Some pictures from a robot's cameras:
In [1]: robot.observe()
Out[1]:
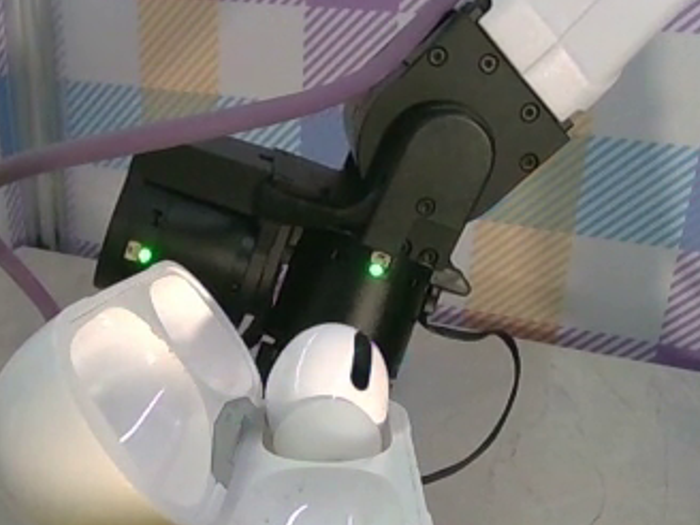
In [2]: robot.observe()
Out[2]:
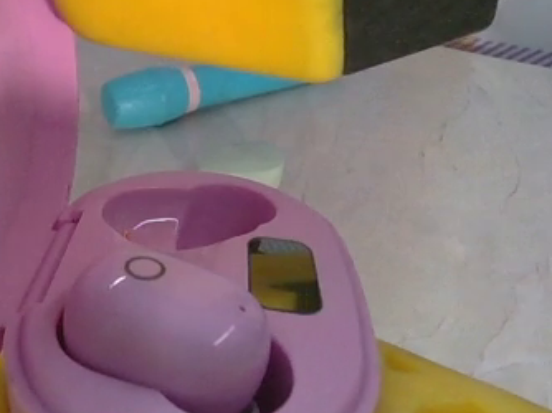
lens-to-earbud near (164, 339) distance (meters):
0.058
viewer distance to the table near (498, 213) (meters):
0.428
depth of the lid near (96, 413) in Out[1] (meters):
0.062
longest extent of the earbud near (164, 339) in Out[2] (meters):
0.020
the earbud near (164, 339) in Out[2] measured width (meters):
0.012
